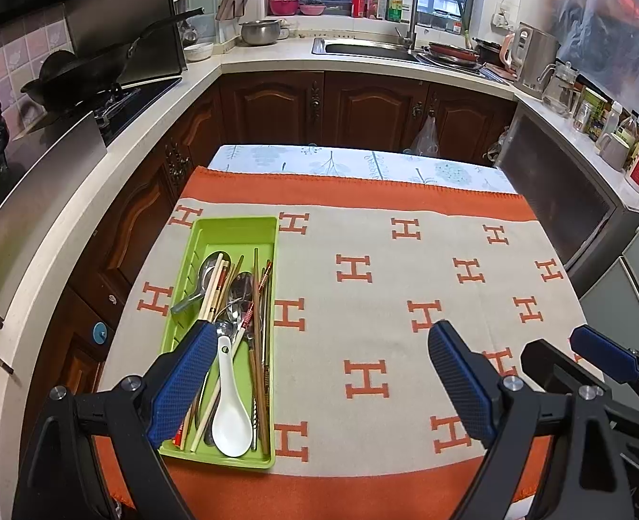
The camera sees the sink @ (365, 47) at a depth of 1.000 metres.
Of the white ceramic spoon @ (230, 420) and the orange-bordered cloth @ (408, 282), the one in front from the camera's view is the white ceramic spoon.
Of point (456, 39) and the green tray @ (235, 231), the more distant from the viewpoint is point (456, 39).
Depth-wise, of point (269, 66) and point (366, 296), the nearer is point (366, 296).
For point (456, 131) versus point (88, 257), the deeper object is point (456, 131).
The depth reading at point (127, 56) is 0.458 metres.
